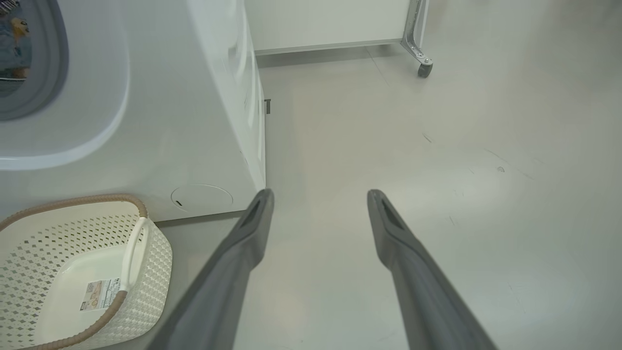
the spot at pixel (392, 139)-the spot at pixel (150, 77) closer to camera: spot at pixel (150, 77)
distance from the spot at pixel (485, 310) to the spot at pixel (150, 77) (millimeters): 614
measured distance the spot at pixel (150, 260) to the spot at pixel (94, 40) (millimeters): 302
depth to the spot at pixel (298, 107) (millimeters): 808
